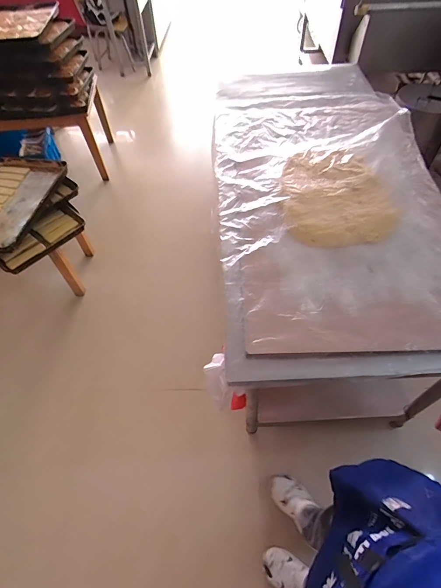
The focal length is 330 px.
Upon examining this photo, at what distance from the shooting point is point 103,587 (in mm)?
1357

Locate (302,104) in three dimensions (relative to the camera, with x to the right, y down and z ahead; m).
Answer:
(0.394, -0.913, 1.612)

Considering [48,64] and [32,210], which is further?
[48,64]

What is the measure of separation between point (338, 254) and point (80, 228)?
1206 millimetres

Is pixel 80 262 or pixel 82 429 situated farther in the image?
pixel 80 262

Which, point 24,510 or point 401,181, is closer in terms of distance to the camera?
point 401,181

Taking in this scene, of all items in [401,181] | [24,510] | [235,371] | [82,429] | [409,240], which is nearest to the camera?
[235,371]

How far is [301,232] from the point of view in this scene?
107.3cm

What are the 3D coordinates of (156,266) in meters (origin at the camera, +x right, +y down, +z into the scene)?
(-0.411, -0.180, 2.160)

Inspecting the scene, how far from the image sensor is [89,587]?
1352mm

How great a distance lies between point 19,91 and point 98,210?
0.858 meters

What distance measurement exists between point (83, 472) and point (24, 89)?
220.5 centimetres

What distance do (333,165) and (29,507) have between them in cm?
192.5

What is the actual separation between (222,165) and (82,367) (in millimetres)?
1347

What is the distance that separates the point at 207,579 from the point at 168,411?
69.1cm

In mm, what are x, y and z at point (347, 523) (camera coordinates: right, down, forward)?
(296, 536, 780)

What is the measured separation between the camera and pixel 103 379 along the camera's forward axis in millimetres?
1898

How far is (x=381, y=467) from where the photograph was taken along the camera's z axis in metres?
0.814

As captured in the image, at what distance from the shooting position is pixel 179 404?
5.411 feet

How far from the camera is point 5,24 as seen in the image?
193.7 cm

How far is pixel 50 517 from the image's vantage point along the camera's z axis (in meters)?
1.473

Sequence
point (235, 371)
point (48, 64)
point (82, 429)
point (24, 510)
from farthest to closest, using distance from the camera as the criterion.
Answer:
point (48, 64), point (82, 429), point (24, 510), point (235, 371)

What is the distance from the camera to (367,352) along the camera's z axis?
2.836ft
